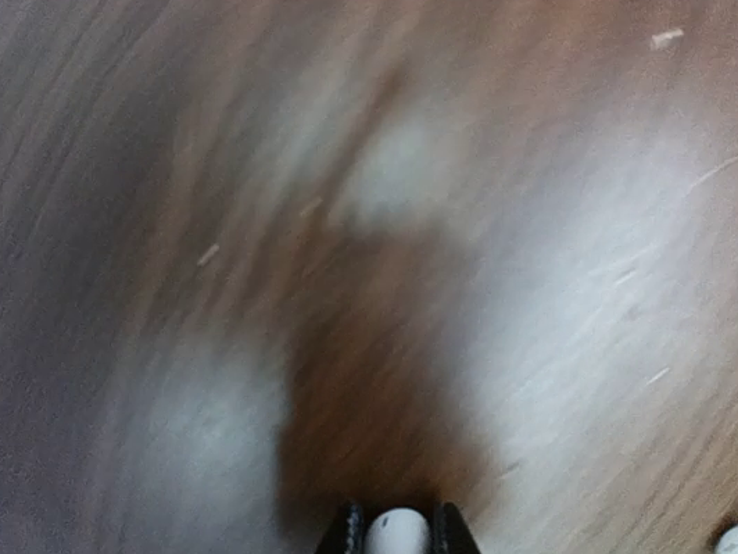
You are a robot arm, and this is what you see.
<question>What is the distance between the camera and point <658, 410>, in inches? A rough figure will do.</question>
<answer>Close to 4 inches.</answer>
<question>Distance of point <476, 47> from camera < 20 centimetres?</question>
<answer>yes</answer>
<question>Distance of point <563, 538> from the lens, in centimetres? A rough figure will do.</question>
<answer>I'd say 10 centimetres.</answer>
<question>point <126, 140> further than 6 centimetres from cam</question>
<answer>yes</answer>
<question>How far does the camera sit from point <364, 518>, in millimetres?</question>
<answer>It's about 94 millimetres away.</answer>
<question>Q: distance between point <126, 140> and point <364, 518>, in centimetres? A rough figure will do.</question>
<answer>Estimated: 10 centimetres.</answer>
